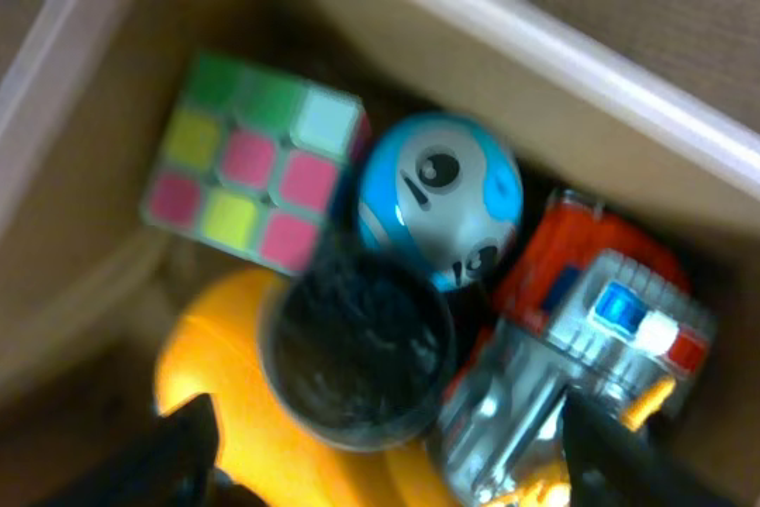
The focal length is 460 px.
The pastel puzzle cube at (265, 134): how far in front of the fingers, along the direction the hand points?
The pastel puzzle cube at (265, 134): 77 millimeters.
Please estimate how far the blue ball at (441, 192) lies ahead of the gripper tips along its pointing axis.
It's 64 millimeters.
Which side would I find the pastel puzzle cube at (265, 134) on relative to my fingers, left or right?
Looks like left.
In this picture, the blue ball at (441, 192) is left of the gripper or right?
Confirmed: right.
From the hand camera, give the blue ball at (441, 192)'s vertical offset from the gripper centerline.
Target offset 30 millimeters up.
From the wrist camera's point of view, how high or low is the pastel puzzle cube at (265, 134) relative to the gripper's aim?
Move 45 millimeters up.
